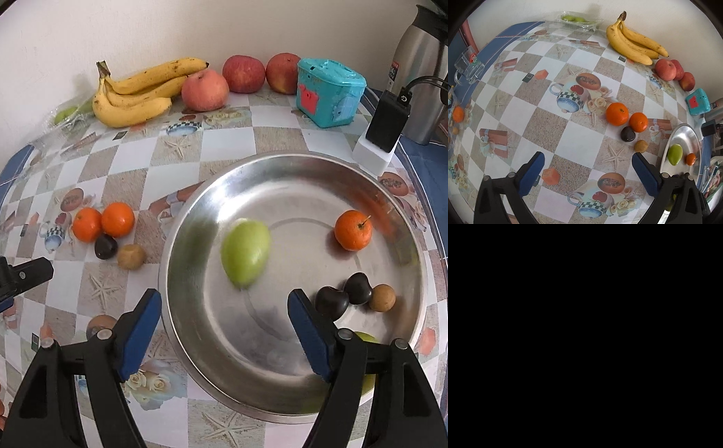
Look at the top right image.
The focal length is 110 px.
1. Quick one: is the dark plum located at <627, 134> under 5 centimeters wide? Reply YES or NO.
YES
